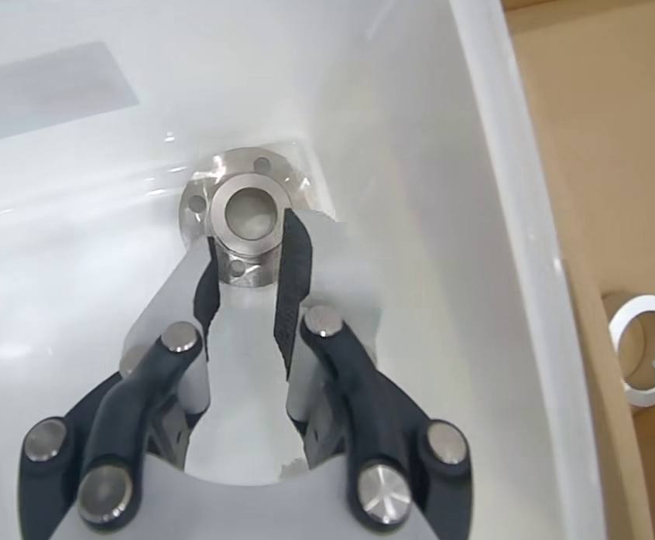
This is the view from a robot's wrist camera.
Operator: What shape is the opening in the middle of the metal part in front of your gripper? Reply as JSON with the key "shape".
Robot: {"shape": "circle"}
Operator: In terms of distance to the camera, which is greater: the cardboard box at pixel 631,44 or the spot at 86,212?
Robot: the cardboard box at pixel 631,44
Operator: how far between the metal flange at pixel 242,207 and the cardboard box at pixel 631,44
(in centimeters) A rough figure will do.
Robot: 23 cm
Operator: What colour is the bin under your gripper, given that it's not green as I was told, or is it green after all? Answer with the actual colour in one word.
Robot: White
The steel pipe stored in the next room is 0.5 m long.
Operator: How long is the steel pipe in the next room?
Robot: 0.5 m long
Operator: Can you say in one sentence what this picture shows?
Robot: My open two-fingered gripper is reaching toward a round metal flange inside a white bin, with brown cardboard off to the right.
